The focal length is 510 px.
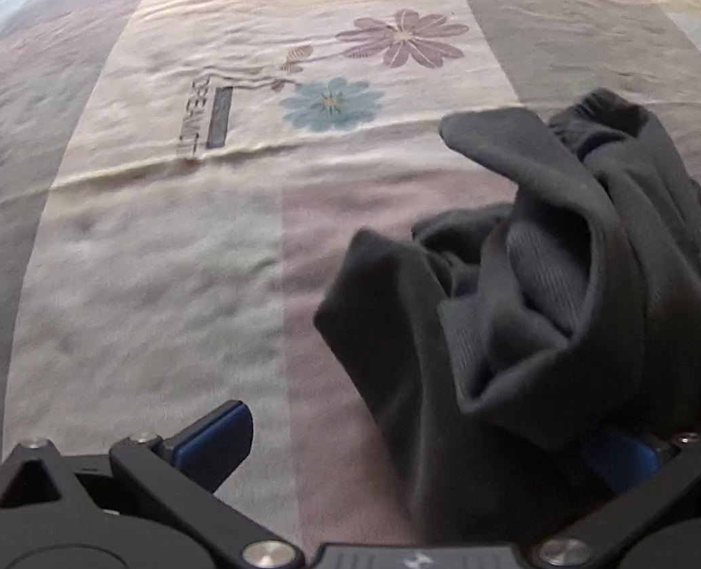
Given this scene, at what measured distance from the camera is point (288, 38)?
15.56 inches

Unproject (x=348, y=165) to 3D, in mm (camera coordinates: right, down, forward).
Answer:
(-2, -73, 306)

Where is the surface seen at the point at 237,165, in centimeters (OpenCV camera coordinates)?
(-7.3, -7.5, 31.1)

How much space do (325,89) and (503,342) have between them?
10.89 inches

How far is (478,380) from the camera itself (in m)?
0.15

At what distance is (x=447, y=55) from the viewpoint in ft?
1.21

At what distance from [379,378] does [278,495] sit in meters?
0.07

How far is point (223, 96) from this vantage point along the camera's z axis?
1.160 feet

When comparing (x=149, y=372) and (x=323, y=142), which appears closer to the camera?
(x=149, y=372)

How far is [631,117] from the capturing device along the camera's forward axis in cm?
20.9

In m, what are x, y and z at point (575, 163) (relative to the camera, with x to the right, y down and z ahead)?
(0.072, -0.040, 0.149)

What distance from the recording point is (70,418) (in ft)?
0.74

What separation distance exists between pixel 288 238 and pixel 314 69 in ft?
0.54

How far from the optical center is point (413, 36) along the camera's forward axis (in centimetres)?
38.5

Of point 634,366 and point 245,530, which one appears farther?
point 634,366

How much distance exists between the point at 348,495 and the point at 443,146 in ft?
0.71

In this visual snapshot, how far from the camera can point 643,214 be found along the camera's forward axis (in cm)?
14.5

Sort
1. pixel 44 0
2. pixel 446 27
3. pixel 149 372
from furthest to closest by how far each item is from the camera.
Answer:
pixel 44 0, pixel 446 27, pixel 149 372

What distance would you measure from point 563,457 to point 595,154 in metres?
0.12

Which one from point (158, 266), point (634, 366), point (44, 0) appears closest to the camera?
point (634, 366)

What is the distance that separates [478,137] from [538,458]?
11.7 centimetres

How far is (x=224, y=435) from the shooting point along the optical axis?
127 millimetres

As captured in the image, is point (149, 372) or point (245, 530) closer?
point (245, 530)
